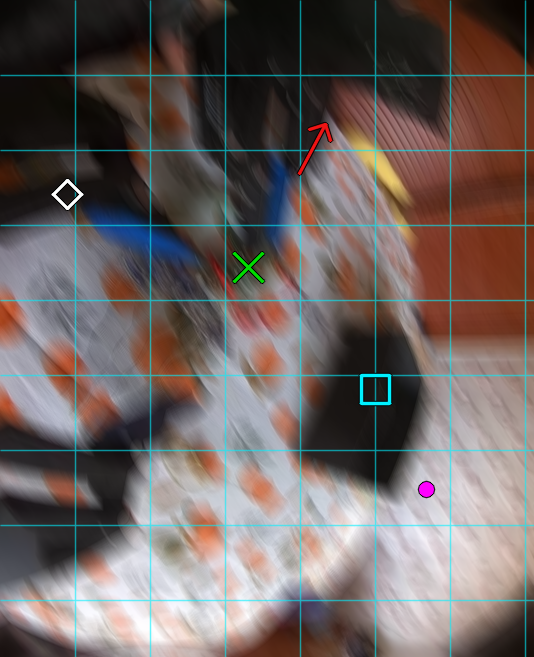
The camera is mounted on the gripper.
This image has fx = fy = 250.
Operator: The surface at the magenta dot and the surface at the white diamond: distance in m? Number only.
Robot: 2.137
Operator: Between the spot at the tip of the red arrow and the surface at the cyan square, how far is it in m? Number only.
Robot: 0.185
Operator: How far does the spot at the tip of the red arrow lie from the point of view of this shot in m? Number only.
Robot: 0.120
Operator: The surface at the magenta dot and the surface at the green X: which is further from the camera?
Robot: surface at the magenta dot
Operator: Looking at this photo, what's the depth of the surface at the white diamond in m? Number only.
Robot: 0.042
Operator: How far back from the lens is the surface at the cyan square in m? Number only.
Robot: 0.163
